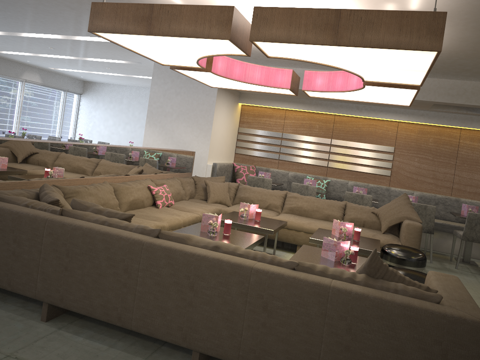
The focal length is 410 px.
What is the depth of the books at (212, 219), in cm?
368.2
